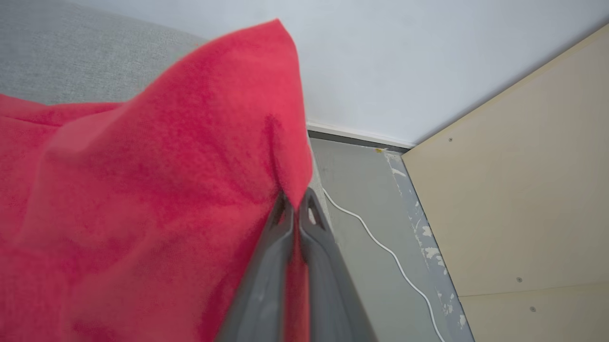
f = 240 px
**Looking at this photo, what's the depth of the point at column 445, row 302?
[A] 73 cm [B] 44 cm**
A

**What distance separates the point at column 472, row 178 from the camera?
[A] 53 cm [B] 75 cm [C] 37 cm [D] 26 cm**
B

**Estimate, in the real 3D scene, the distance from the point at column 445, row 302 to the point at column 479, row 130.
[A] 93 cm [B] 56 cm**
B

**Give me the depth of the point at column 475, row 170.
[A] 75 cm [B] 40 cm**
A

**What's the distance between the point at column 394, row 111 and the point at column 510, row 230?
[A] 79 cm [B] 124 cm [C] 31 cm [D] 50 cm**
D

**What's the distance from my viewpoint to the point at column 394, row 111?
[A] 79 cm [B] 54 cm**
A

**Compute the depth of the point at column 357, row 208 in camera coordinates.
[A] 74 cm [B] 41 cm**
A

**In this picture, how far from the camera is the point at column 510, row 230?
[A] 44 cm [B] 67 cm**
B

